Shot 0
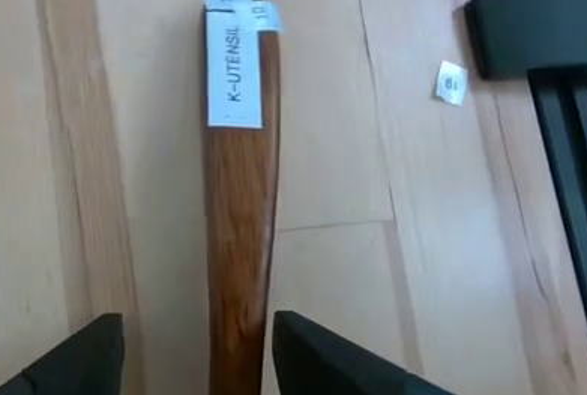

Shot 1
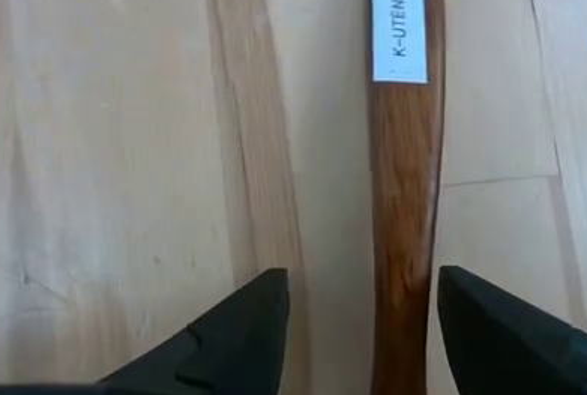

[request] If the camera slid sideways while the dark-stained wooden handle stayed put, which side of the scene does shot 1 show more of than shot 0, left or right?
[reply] left
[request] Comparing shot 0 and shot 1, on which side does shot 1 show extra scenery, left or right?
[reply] left
